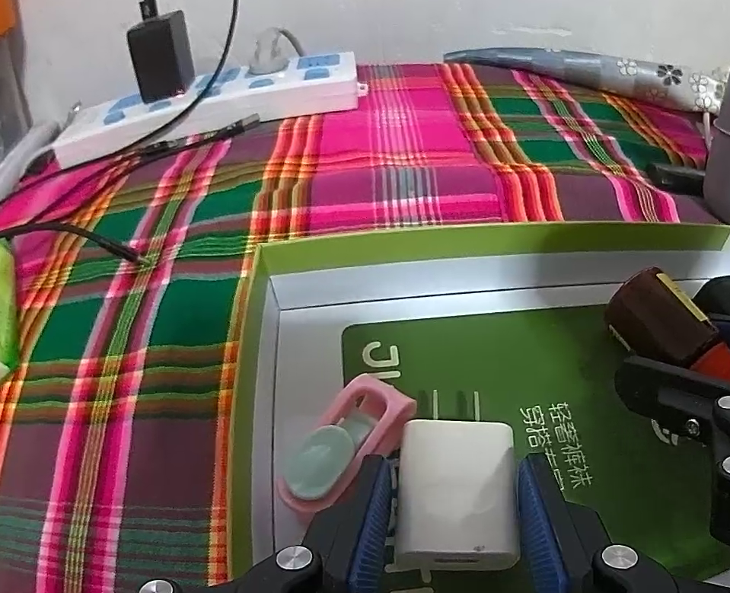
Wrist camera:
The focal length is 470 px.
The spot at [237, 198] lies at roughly 247 millimetres from the camera.
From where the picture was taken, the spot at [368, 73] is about 381 millimetres away.
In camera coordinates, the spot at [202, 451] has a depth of 149 millimetres.
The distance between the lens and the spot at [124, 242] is 237 millimetres.
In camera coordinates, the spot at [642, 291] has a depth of 143 millimetres.
